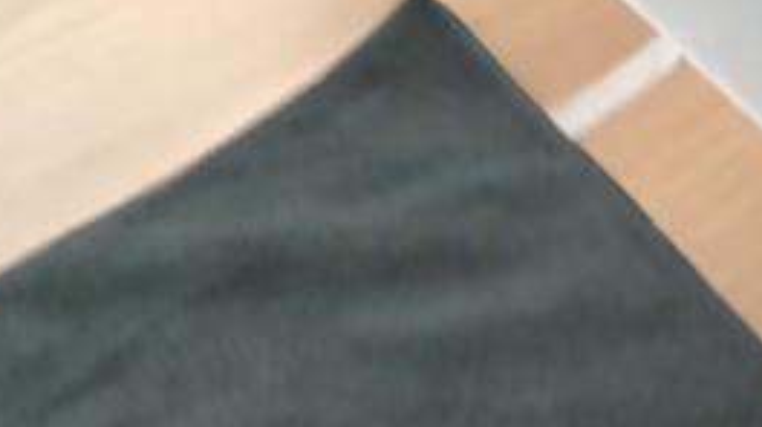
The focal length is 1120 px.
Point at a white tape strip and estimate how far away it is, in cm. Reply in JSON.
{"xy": [662, 56], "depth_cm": 35.2}
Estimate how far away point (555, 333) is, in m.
0.308
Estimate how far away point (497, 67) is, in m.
0.350
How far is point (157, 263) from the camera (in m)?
0.333
